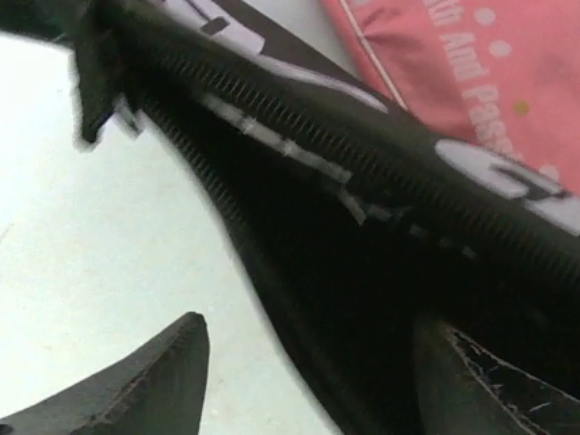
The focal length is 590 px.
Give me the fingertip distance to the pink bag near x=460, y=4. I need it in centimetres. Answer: 25.8 centimeters
